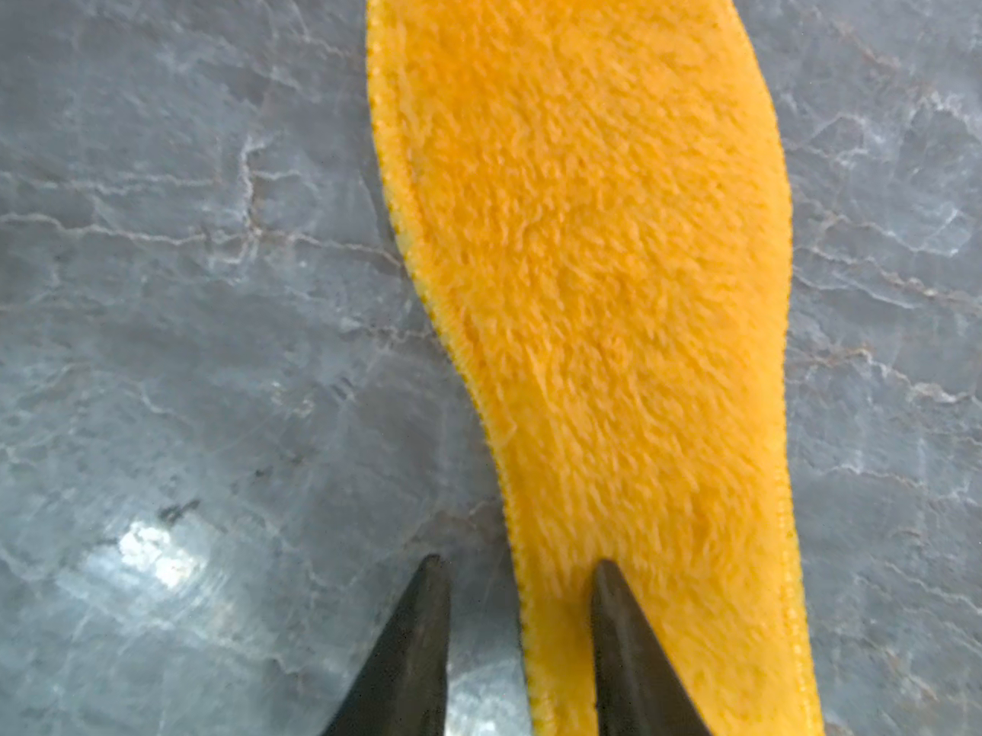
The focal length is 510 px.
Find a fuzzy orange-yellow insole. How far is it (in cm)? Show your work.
Pixel: (578, 135)
Edges: (436, 325), (789, 280)
Span in the image = √((789 - 436)² + (325 - 280)²) = 356 px
Physical span ≈ 7.0 cm
Distance = focal length · physical span / span in the image = 510 · 7.0 / 356 = 10.0 cm
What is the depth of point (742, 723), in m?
0.093
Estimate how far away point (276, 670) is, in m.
0.087
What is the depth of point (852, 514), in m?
0.109
